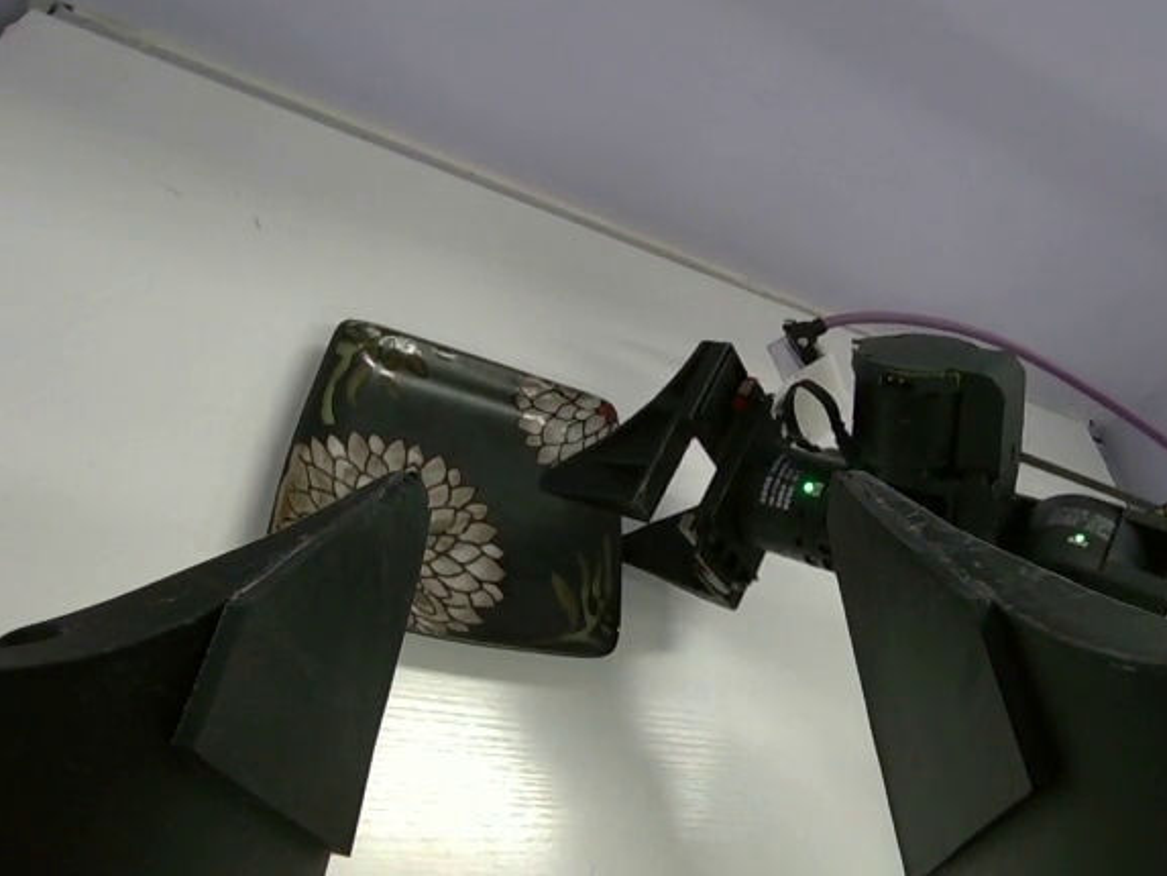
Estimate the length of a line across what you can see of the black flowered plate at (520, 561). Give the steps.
Actual span ≈ 18.8 cm
Edge pixels: (292, 446), (617, 546)
Span in pixels = √((617 − 292)² + (546 − 446)²) = 340 px
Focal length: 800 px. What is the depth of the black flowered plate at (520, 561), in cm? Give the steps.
Distance from the camera = focal length × actual span ÷ span in pixels = 800 × 18.8 ÷ 340 = 44.2 cm
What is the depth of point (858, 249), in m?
0.80
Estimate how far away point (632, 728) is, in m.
0.43
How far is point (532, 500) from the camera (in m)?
0.47
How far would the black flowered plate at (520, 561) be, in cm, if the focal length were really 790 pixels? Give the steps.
Distance from the camera = focal length × actual span ÷ span in pixels = 790 × 18.8 ÷ 340 = 43.7 cm
